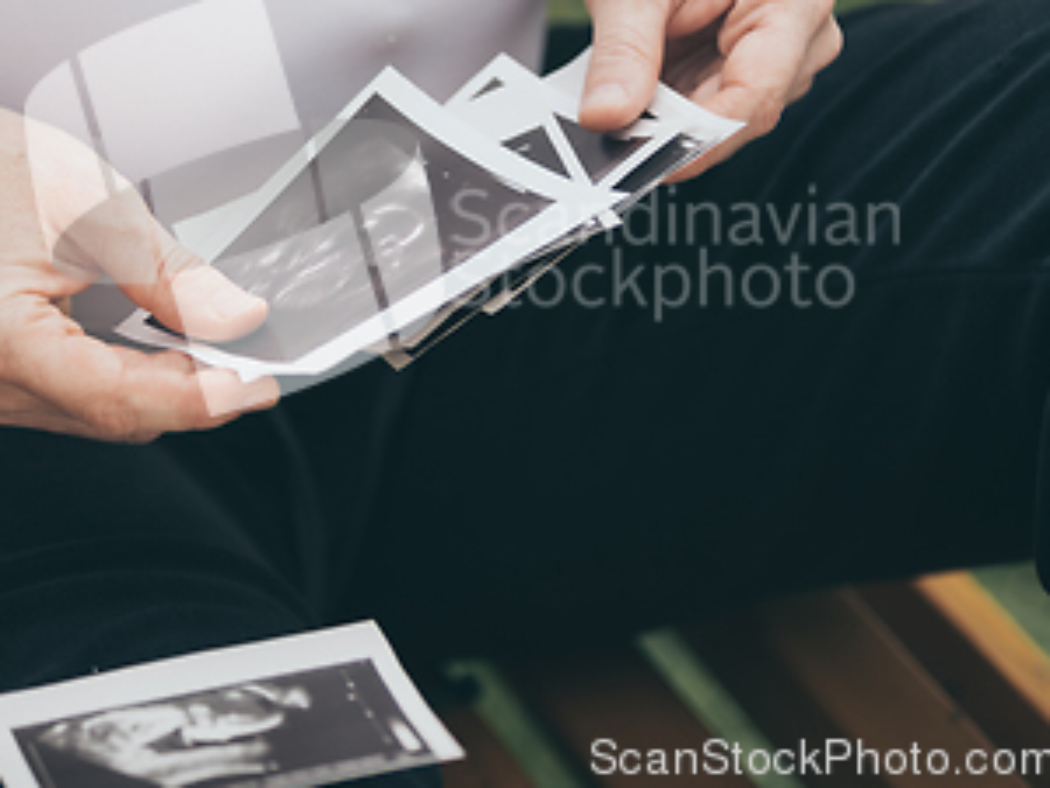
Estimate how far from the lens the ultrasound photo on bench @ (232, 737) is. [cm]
51.1 cm

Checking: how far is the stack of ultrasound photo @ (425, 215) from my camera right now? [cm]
57.7 cm

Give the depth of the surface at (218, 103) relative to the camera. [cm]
60.1 cm

